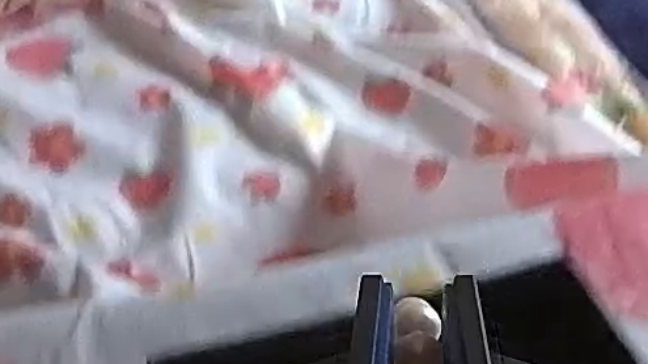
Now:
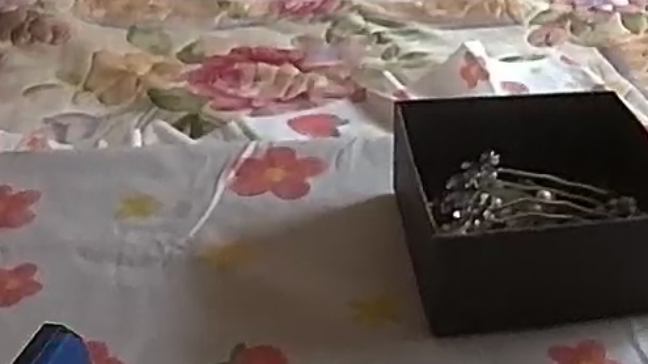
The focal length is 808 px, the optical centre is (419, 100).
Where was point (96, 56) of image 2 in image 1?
out of view
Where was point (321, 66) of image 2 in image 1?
out of view
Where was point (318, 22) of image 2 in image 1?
out of view
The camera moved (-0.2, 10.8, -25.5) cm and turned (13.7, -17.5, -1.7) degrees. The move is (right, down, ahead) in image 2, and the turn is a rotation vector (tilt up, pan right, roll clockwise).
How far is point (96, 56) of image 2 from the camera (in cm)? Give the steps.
Match in image 1: out of view, so can't triangulate
Estimated depth ≈ 119.6 cm
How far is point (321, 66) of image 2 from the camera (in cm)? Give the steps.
Match in image 1: out of view, so can't triangulate
Estimated depth ≈ 126.0 cm
